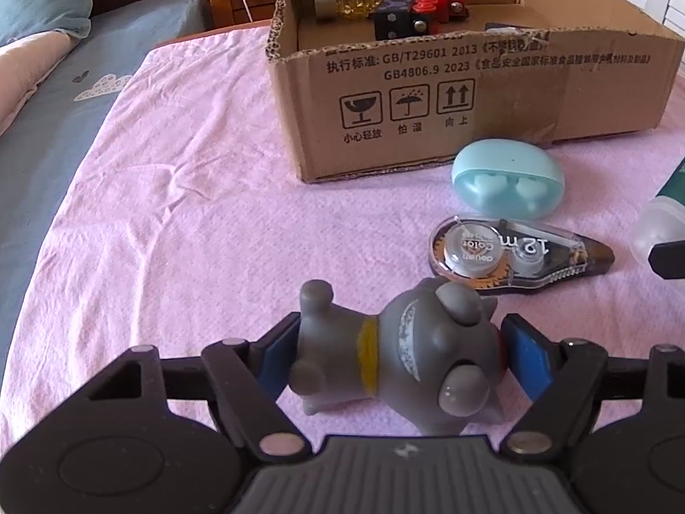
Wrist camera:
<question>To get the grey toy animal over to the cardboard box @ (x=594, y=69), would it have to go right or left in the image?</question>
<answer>right</answer>
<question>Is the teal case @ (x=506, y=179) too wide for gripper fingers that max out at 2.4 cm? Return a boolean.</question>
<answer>true</answer>
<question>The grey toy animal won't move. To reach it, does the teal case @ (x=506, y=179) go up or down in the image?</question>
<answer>down</answer>
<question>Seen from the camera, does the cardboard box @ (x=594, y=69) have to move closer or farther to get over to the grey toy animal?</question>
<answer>closer</answer>
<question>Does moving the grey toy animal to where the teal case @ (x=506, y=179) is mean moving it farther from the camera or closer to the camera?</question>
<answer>farther</answer>
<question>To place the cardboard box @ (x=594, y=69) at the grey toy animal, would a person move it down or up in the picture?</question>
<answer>down</answer>
